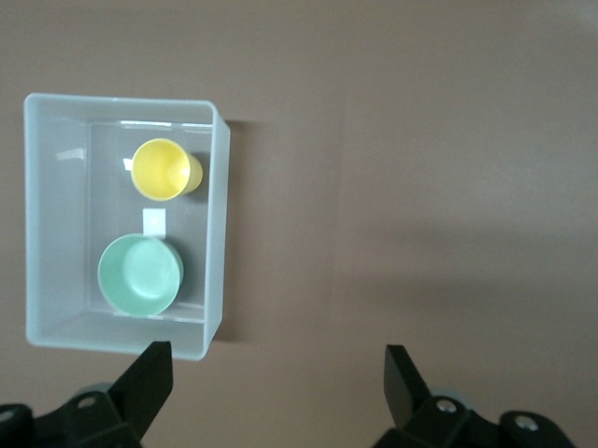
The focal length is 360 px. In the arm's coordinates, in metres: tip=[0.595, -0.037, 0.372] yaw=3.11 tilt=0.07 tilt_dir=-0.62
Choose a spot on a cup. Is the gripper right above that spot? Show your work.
Cup: pixel (164, 170)
Spot straight below the gripper: (310, 257)
Offset right in the image ≈ -0.209 m
Offset up in the image ≈ 0.132 m
Image right, in the arm's axes = (cos(yaw), sin(yaw)) = (cos(3.11), sin(3.11)) = (-1.000, 0.032)
Image up, in the arm's axes = (-sin(yaw), cos(yaw)) = (-0.032, -1.000)
Move = offset right · image right + offset up · image up = -0.209 · (-1.000, 0.032) + 0.132 · (-0.032, -1.000) = (0.205, -0.139) m
Target = tip + move = (0.595, -0.037) + (0.205, -0.139) = (0.800, -0.176) m
Distance to move = √(0.205² + (-0.139)²) = 0.248 m
Lined up (within 0.02 m)? 0.248 ≥ 0.02, so no
